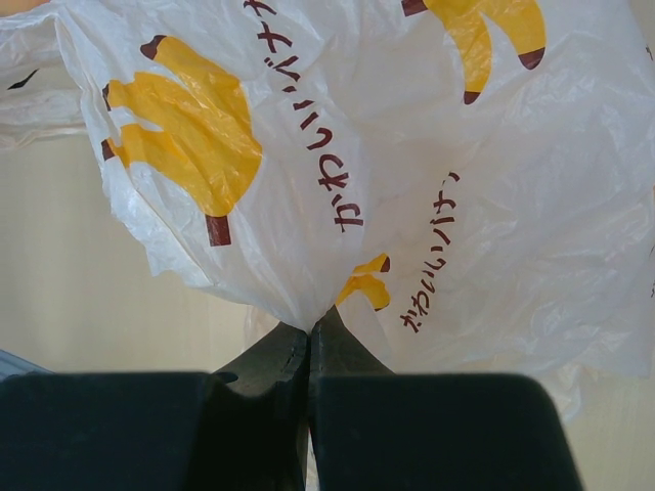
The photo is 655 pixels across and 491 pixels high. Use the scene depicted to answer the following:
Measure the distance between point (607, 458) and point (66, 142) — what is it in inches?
24.35

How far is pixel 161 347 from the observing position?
1.561 feet

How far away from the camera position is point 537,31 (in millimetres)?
220

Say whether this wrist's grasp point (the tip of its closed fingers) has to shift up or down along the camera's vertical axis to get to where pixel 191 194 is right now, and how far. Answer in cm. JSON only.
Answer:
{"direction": "up", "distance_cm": 3.7}

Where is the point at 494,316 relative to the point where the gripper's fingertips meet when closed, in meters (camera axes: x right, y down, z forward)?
(0.113, 0.025, 0.114)

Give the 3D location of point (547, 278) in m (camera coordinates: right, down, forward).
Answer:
(0.136, 0.019, 0.251)

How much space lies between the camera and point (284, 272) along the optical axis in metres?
0.125

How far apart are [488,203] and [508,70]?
0.249ft

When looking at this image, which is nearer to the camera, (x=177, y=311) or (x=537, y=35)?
(x=537, y=35)

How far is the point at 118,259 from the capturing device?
1.577ft

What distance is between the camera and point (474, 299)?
26.4cm

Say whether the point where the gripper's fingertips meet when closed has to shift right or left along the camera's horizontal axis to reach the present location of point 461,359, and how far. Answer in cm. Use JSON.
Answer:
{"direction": "right", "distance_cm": 9.4}

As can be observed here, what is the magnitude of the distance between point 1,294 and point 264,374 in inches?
29.24

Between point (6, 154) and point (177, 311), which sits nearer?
point (177, 311)

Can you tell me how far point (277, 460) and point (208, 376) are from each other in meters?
0.034

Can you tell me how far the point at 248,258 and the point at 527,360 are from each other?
8.54 inches

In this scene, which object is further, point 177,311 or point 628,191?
point 177,311

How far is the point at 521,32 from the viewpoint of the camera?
0.722ft

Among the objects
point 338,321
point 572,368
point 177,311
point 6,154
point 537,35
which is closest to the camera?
point 338,321

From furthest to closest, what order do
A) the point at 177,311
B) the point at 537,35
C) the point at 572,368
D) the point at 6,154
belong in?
1. the point at 6,154
2. the point at 177,311
3. the point at 572,368
4. the point at 537,35

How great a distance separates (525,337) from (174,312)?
14.10 inches

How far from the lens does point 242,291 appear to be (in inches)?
5.05

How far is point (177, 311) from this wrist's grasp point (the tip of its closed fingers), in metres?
0.348

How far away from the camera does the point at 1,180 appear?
0.565 m

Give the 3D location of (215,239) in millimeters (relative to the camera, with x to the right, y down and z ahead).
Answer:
(-37, -3, 131)

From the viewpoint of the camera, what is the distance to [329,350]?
0.091m

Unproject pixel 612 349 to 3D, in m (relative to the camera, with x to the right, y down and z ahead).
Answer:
(0.176, 0.063, 0.249)
